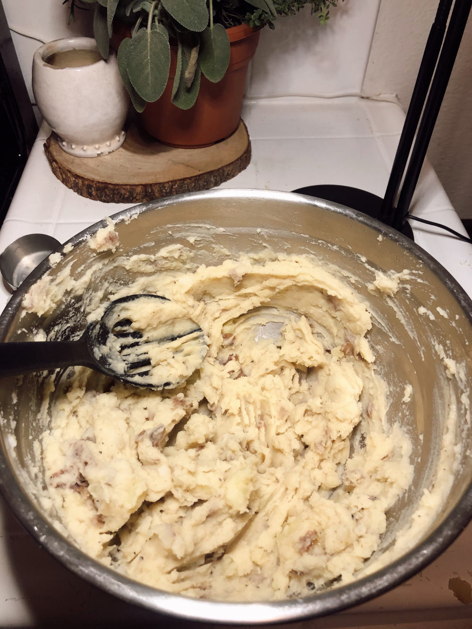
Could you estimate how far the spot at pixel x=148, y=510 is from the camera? 481 mm
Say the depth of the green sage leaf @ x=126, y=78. 593 mm
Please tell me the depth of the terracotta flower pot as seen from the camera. 659 mm
